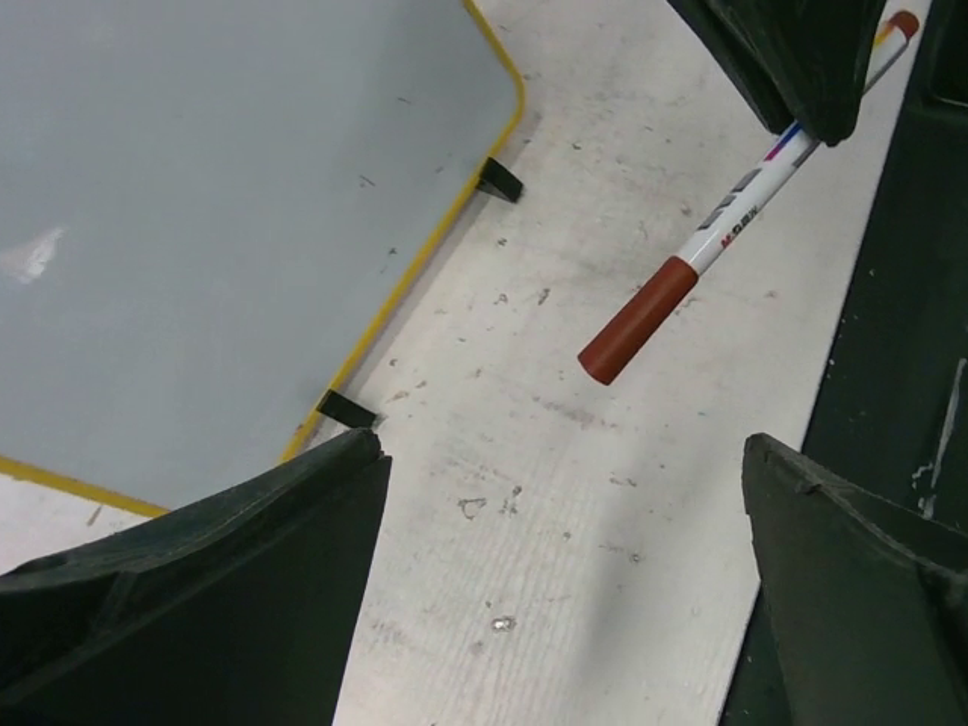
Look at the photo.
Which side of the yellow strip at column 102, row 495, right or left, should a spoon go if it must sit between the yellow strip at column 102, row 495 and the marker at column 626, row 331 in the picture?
Right
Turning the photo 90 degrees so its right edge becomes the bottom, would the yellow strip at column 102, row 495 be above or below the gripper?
Above
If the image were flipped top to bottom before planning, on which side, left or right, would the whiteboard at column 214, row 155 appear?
Left
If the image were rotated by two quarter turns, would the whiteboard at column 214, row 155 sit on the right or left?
Right
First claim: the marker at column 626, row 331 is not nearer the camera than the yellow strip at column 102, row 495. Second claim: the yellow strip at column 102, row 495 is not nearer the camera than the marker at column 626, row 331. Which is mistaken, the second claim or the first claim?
The first claim
